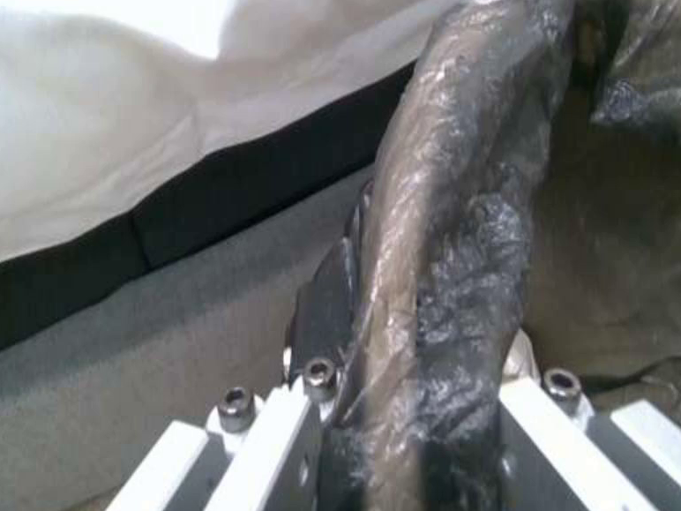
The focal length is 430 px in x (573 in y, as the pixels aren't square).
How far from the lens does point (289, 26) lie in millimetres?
200

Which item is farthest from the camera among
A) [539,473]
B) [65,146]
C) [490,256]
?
[65,146]

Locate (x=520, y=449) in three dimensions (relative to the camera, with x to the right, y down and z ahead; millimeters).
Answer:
(35, 29, 85)

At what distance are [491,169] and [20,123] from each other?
165 millimetres

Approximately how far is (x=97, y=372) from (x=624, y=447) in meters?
0.320

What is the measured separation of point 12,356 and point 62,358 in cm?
3.0

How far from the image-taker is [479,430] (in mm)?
90

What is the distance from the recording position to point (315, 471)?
3.64 inches

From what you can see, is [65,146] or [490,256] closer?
[490,256]

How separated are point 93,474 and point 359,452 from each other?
0.376 metres

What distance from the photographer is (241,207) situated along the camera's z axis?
1.111ft

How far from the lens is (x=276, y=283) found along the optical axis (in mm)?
350

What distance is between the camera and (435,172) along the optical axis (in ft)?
0.351

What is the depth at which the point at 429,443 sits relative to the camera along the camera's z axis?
0.087 meters

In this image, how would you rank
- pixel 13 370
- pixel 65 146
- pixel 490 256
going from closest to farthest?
1. pixel 490 256
2. pixel 65 146
3. pixel 13 370

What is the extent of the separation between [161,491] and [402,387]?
4.9 cm

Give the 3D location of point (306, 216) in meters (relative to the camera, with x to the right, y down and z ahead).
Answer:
(-0.029, -0.025, 0.375)

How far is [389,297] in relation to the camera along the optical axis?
9.8 centimetres

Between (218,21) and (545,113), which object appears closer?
(545,113)

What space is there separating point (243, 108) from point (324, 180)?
0.487ft

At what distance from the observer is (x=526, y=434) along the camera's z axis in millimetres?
82

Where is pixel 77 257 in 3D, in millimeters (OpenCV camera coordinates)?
(-172, 1, 275)

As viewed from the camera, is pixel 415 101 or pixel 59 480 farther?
pixel 59 480
